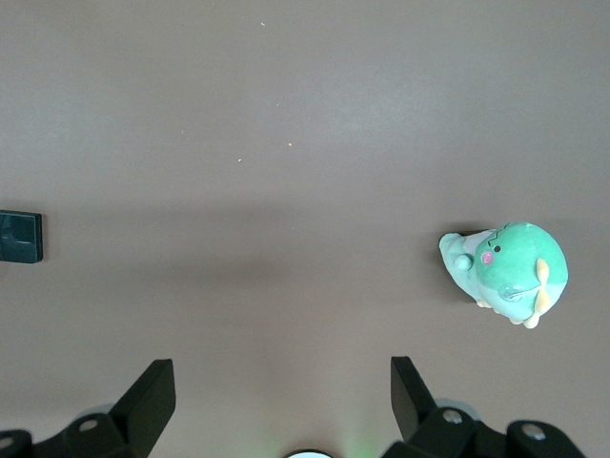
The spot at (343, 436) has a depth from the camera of 0.689 meters.
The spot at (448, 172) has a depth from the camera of 0.583 meters.
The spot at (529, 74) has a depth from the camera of 0.549 meters.
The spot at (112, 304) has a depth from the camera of 0.640 meters.
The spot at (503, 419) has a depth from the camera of 0.675 meters.
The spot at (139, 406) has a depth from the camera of 0.119 meters.
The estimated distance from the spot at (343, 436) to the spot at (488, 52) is 0.699 meters.
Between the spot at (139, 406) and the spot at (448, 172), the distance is 0.562 meters.
